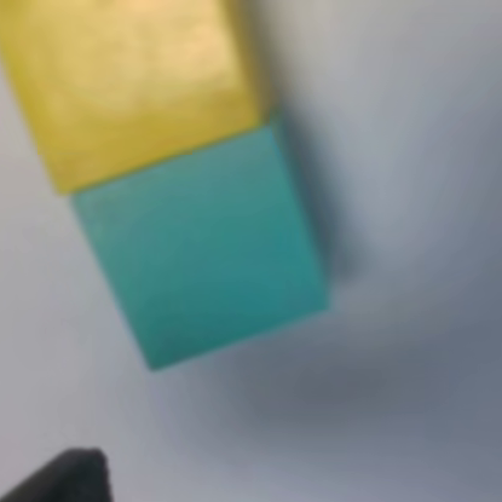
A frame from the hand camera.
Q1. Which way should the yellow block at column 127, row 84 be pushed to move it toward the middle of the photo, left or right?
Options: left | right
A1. right

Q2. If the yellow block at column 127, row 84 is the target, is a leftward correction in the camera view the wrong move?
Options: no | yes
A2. no

